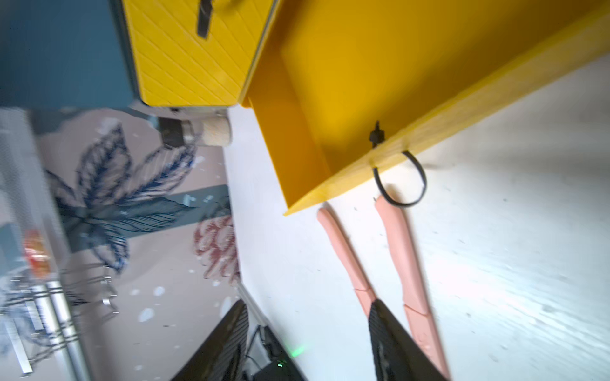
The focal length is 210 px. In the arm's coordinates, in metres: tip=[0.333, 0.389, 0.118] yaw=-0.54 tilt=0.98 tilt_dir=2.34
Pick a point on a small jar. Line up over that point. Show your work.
Small jar: at (211, 131)
Where the gripper would land: (426, 243)
Offset right in the picture ≈ -0.425 m
Offset up in the picture ≈ 0.071 m
Picture right, in the arm's axes = (cos(yaw), sin(yaw)) = (cos(-0.54), sin(-0.54)) = (0.858, -0.514)
Picture up, in the arm's axes = (-sin(yaw), cos(yaw)) = (0.514, 0.858)
Move = offset right * picture right + offset up * picture up = -0.425 * (0.858, -0.514) + 0.071 * (0.514, 0.858) = (-0.328, 0.279) m
New position = tip + move = (0.333, 0.389) + (-0.328, 0.279) = (0.005, 0.668) m
Length of the move = sqrt((-0.328)^2 + 0.279^2) = 0.431 m
Lined up before the move (within 0.02 m)? 0.431 >= 0.02, so no
